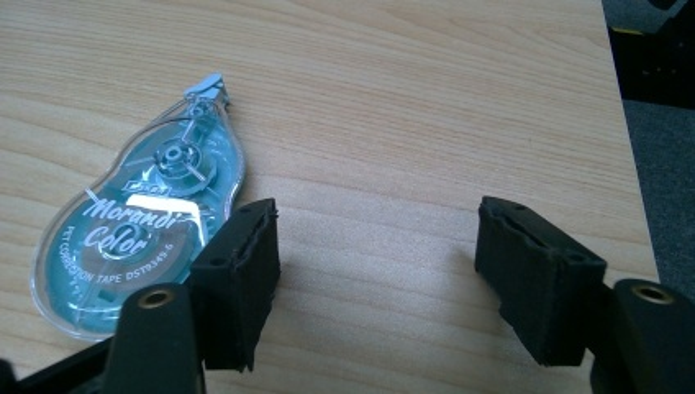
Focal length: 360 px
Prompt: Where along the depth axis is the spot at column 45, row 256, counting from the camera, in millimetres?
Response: About 98 millimetres

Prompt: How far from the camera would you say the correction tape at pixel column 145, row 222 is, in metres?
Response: About 0.098 metres

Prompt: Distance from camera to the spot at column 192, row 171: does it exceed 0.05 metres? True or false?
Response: True

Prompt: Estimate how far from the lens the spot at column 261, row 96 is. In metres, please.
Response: About 0.147 metres

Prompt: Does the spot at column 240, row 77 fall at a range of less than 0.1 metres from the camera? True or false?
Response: False

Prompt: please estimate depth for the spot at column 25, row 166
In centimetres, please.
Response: About 12.9 centimetres

